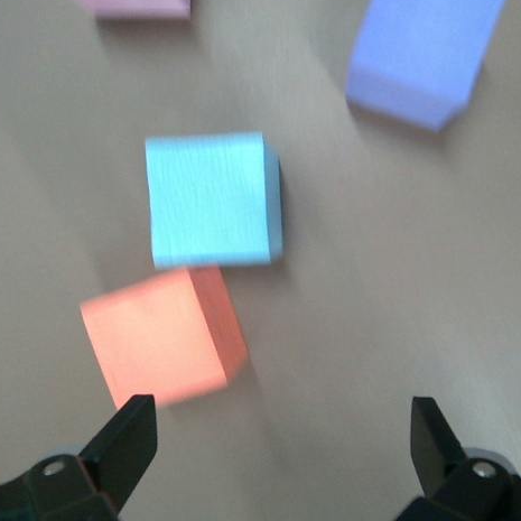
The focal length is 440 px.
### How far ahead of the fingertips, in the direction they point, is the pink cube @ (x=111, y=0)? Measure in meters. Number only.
0.104

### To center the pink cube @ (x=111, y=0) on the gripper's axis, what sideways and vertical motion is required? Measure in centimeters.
10.6 left, then 20.3 up

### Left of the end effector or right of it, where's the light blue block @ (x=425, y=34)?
right

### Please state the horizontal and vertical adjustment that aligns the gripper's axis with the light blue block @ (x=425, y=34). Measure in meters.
0.065 right, then 0.164 up

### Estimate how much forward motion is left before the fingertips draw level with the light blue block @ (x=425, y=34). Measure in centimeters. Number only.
5.7

